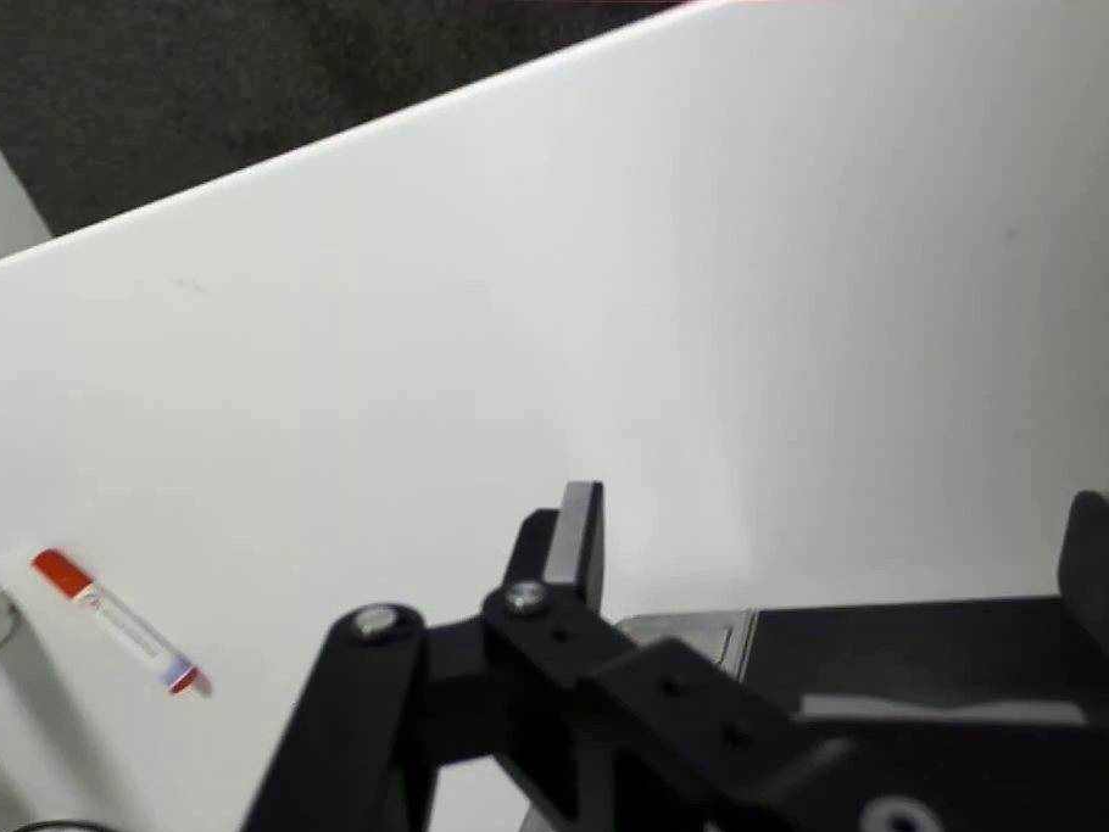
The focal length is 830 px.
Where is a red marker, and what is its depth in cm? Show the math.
Position in the image: (120, 621)
Endpoints: (44, 551), (189, 685)
Apparent size = √((189 - 44)² + (685 - 551)²) = 197 px
Physical size ≈ 14.0 cm
Depth = focal length × physical size / apparent size = 830 × 14.0 / 197 = 59.0 cm
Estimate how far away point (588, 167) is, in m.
0.346
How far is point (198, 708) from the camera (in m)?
0.657
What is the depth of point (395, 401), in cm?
44.0
